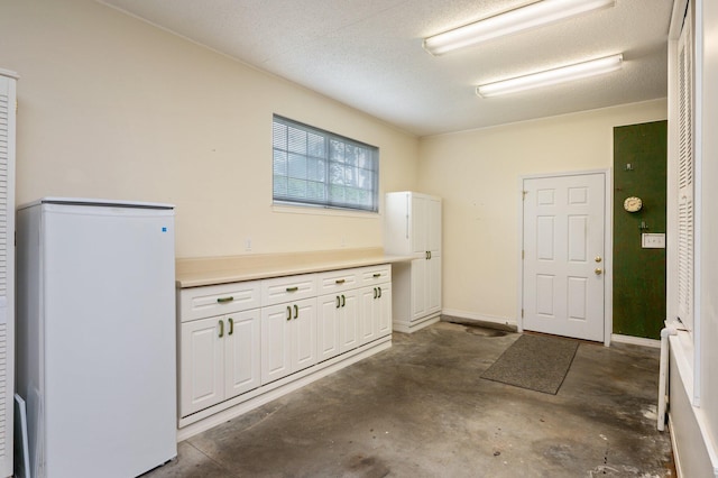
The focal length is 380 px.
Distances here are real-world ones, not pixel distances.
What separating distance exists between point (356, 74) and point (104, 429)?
11.0ft

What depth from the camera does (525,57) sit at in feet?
10.9

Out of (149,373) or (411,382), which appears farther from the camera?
(411,382)

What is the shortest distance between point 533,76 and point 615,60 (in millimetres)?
669

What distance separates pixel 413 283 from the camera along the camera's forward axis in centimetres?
504

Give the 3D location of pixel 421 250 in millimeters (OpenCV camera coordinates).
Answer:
(866, 164, 5258)

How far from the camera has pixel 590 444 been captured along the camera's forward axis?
95.9 inches

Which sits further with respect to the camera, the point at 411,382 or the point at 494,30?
the point at 411,382

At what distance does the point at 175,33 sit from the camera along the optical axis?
2906 mm

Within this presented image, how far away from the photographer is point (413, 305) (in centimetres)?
502

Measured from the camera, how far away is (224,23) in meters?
2.77

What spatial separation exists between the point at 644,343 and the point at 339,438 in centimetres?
394

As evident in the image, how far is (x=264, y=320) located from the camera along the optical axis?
9.67 ft

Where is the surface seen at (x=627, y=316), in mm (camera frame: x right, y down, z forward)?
(3194, 927, 4492)

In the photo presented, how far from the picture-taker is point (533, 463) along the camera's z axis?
2230mm

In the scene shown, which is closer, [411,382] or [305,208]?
[411,382]

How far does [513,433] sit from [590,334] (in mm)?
2794

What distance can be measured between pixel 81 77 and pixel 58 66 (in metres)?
0.12

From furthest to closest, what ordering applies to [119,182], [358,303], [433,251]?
1. [433,251]
2. [358,303]
3. [119,182]

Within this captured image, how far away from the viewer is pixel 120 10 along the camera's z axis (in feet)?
8.52

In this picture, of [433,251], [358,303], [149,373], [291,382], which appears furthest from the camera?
[433,251]

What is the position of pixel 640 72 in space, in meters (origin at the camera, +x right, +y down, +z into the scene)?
(2.68, -1.59, 3.60)

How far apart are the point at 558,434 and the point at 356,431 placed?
1364 millimetres
